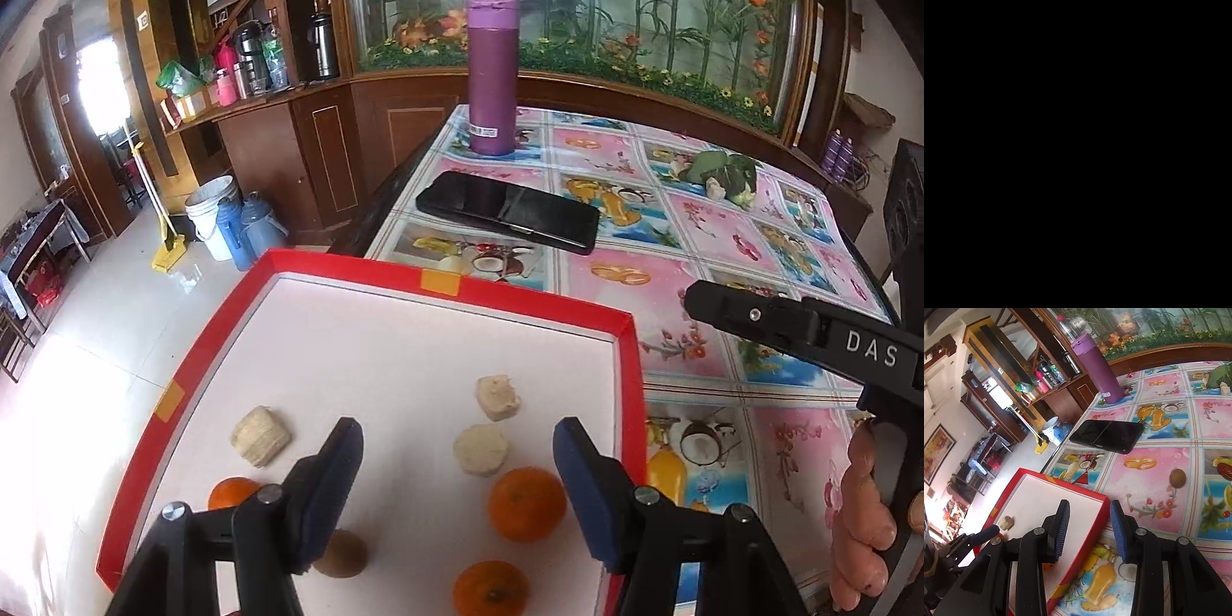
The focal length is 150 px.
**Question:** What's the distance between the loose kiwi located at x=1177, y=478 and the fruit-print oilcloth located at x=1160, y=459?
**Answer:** I'd say 5.3 centimetres.

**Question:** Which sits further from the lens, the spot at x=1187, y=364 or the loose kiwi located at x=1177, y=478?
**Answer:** The spot at x=1187, y=364 is farther.

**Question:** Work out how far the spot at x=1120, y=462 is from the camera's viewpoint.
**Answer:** 23.5 centimetres or so.

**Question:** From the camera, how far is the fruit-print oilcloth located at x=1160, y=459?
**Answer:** I'd say 19.2 centimetres.

